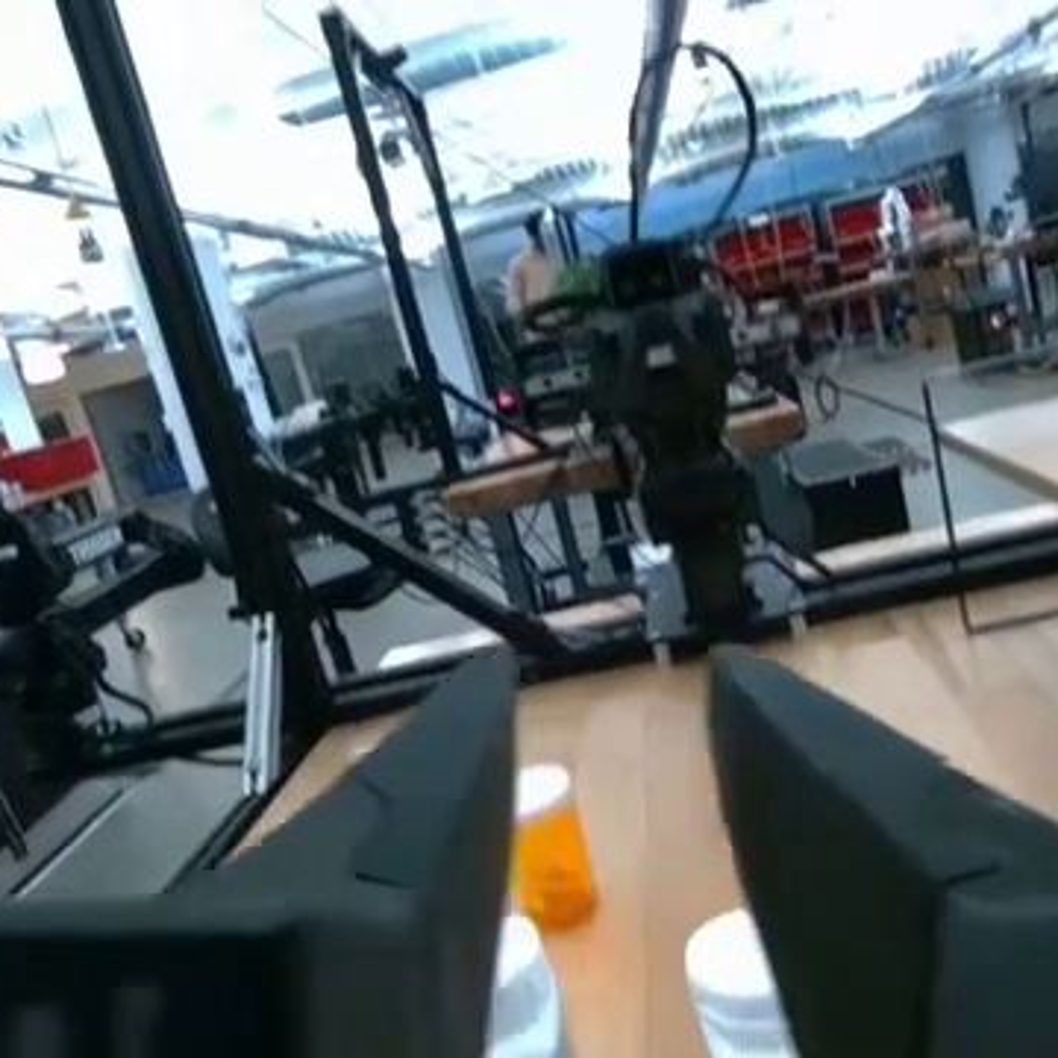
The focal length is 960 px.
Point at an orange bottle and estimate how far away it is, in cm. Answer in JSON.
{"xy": [553, 880], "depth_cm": 45.1}
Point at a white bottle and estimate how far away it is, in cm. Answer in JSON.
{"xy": [730, 974], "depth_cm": 26.7}
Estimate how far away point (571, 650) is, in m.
0.784
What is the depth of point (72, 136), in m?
4.188
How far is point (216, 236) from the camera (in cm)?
415.7
